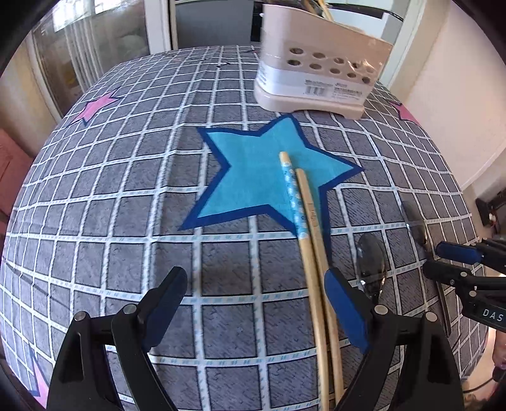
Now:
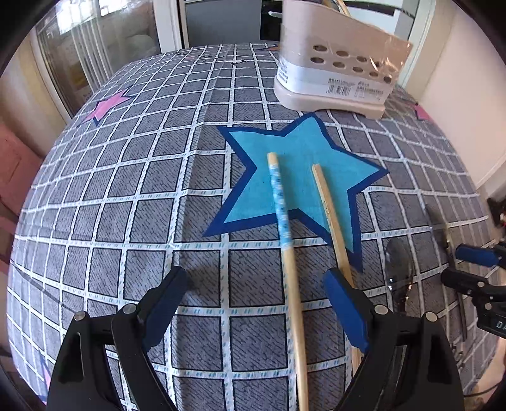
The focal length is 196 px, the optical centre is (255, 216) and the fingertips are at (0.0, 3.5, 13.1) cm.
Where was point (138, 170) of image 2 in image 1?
[122, 169]
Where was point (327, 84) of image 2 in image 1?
[304, 85]
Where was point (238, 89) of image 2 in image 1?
[220, 91]
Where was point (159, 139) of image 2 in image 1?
[142, 140]
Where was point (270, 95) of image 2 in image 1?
[249, 97]
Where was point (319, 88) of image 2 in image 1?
[296, 90]
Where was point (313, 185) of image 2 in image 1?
[284, 182]
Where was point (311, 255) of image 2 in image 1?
[279, 248]
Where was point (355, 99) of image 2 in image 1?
[333, 99]
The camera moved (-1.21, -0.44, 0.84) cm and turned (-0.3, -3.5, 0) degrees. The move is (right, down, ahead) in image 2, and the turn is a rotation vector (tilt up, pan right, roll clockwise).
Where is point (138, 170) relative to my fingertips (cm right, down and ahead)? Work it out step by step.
Match in image 1: (122, 169)
Lens distortion: too large to triangulate
Depth: about 15.4 cm
Right of the camera: about -10.7 cm
Down from the camera: about -4.3 cm
From the fingertips = (right, down, depth) - fingertips = (-10.7, -4.3, 15.4) - (0.0, 3.5, 13.1) = (-10.7, -7.8, 2.3) cm
Would closing now pinch that exact spot? no
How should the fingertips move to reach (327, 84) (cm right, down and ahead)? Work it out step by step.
Match in image 1: (304, 85)
Lens distortion: too large to triangulate
Depth: about 16.6 cm
Right of the camera: about 7.9 cm
Down from the camera: about -14.3 cm
From the fingertips = (right, down, depth) - fingertips = (7.9, -14.3, 16.6) - (0.0, 3.5, 13.1) = (7.9, -17.8, 3.5) cm
Would closing now pinch that exact spot? no
